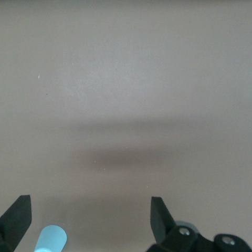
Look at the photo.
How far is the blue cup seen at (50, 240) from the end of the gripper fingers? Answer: 43.9 centimetres.
